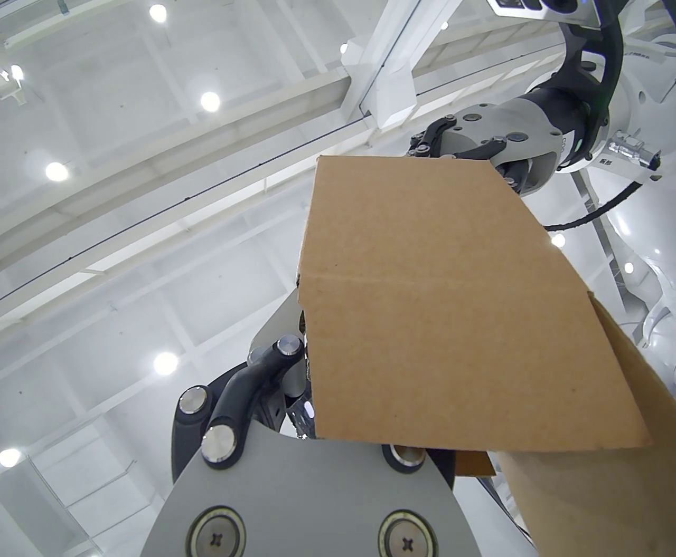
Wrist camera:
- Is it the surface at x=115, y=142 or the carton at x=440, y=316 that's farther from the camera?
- The surface at x=115, y=142.
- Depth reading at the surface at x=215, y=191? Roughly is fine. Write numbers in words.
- Ten feet.
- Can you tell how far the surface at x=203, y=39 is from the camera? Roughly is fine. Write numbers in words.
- Eleven feet.
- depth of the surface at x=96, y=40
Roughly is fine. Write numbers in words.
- Ten feet.
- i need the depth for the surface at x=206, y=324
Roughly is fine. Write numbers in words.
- Twelve feet.
